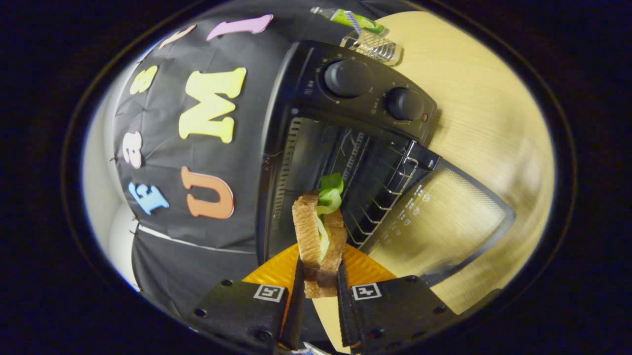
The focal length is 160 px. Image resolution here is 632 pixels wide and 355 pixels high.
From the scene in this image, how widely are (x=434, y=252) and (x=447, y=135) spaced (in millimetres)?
182

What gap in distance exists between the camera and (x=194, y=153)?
1.741ft

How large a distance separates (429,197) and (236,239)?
91.0cm

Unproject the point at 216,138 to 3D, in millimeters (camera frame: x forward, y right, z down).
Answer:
(531, -432, -198)

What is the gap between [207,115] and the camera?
1.567 ft

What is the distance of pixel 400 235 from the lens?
216 mm

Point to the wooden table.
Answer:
[493, 128]

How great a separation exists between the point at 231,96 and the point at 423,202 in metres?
0.71

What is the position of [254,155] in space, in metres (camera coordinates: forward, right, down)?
(0.596, -0.266, -0.116)

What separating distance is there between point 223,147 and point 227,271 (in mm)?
803

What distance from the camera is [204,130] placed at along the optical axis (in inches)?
19.77

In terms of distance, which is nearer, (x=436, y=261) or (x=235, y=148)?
(x=436, y=261)

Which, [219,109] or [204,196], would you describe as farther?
[204,196]

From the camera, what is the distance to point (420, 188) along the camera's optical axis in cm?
20.1

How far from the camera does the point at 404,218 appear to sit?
21.9 cm

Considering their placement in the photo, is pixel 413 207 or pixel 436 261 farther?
pixel 413 207

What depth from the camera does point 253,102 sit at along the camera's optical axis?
502 mm

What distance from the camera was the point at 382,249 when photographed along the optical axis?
0.24 meters
